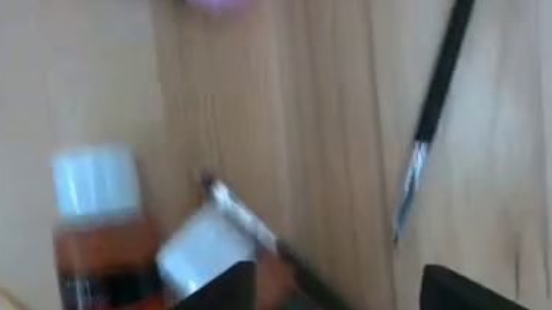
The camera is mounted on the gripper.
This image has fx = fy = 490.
How much should the claw move across and up or down to aim at the white cap at pixel (94, 169)? left by 7.4 cm / up by 1.0 cm
Left or right of the gripper: the brown bottle at pixel (104, 237)? left
From the tips of the fingers, how far forward along the approach axis is the brown bottle at pixel (104, 237)? 4.5 cm
Would moving the gripper 2 cm in its pointing direction leave it still before the white cap at pixel (94, 169)? Yes or no? yes
